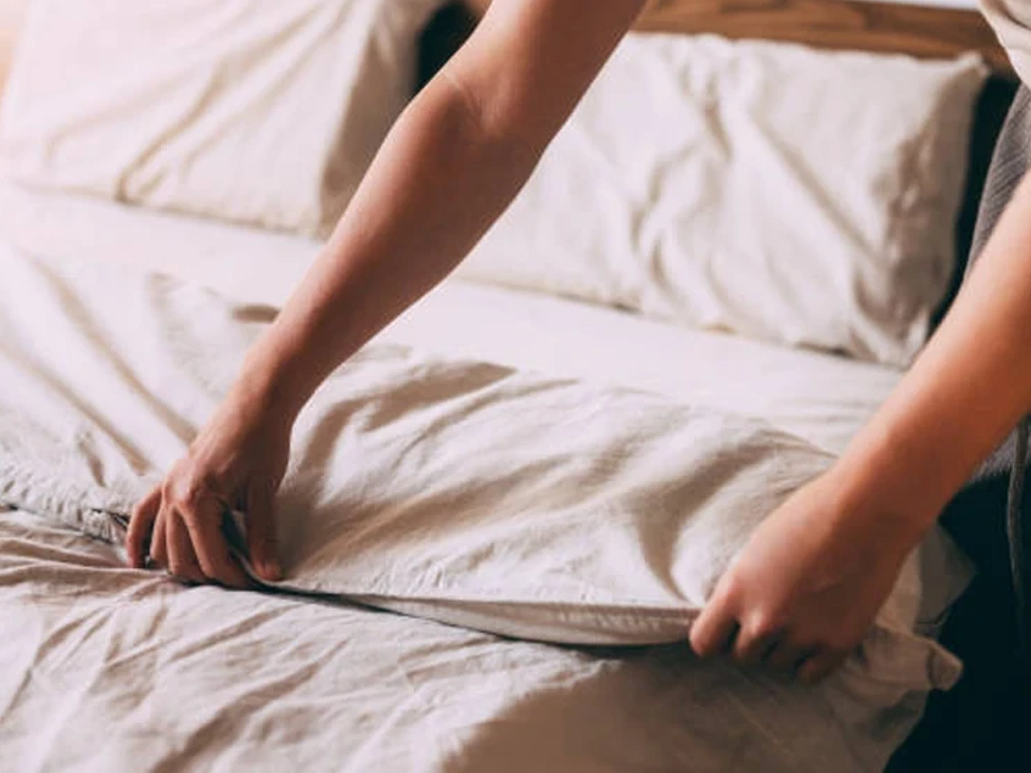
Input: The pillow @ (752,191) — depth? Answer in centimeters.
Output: 250
